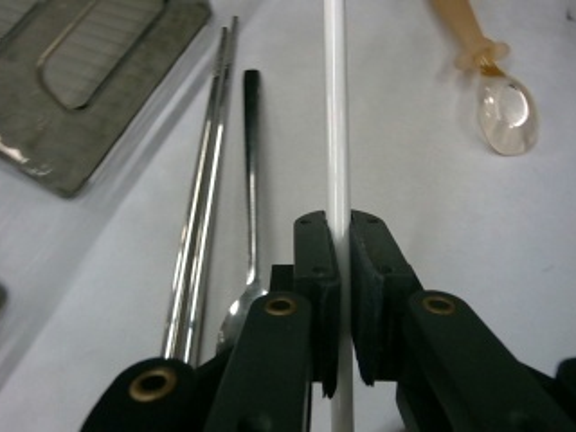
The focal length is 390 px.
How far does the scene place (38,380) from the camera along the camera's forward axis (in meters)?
0.174

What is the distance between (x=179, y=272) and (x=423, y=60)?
0.171m

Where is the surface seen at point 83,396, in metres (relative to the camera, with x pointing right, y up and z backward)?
(-0.087, -0.077, -0.169)

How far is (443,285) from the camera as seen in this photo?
16.3cm

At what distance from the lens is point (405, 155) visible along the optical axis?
190 mm

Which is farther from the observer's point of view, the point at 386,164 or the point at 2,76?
the point at 386,164

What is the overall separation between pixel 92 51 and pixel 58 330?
0.130 metres

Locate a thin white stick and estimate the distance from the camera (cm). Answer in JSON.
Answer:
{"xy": [337, 135], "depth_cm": 9.6}

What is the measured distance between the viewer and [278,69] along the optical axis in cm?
22.5

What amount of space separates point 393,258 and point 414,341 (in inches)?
0.79

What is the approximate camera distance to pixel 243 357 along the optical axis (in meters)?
0.058

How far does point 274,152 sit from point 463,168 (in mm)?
93

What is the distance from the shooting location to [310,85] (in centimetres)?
21.7

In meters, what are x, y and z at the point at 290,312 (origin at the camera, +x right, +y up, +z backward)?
(0.001, -0.017, -0.070)

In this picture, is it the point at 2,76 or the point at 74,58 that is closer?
the point at 2,76

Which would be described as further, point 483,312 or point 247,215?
point 247,215

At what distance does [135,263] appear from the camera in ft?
0.623

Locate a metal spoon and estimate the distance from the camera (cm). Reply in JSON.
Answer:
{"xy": [251, 180], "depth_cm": 19.7}

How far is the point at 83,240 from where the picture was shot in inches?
7.86
